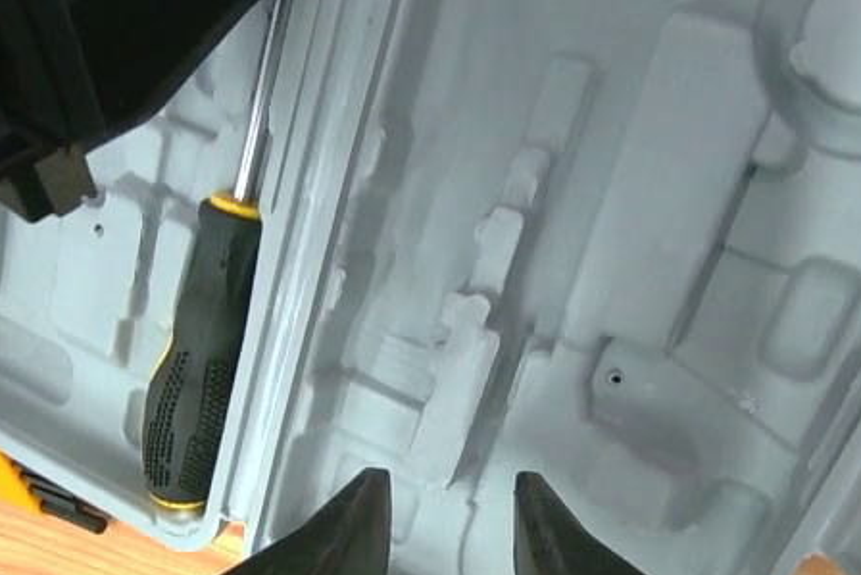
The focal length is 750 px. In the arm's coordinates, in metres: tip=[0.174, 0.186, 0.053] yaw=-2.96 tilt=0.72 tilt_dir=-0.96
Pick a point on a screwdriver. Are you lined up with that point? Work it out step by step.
Screwdriver: pixel (195, 374)
Where the gripper would land if lowered vertically: (490, 456)
Error right in the picture: about -0.073 m
Error up in the picture: about 0.016 m
Picture right, in the arm's axes = (cos(yaw), sin(yaw)) = (cos(-2.96), sin(-2.96)) = (-0.984, -0.181)
Picture up, in the arm's axes = (-sin(yaw), cos(yaw)) = (0.181, -0.984)
Move = error right * picture right + error up * picture up = -0.073 * (-0.984, -0.181) + 0.016 * (0.181, -0.984) = (0.075, -0.003) m
New position = tip + move = (0.174, 0.186) + (0.075, -0.003) = (0.249, 0.183) m
Distance to move = sqrt(0.075^2 + (-0.003)^2) = 0.075 m
Lined up (within 0.02 m)? 0.075 >= 0.02, so no
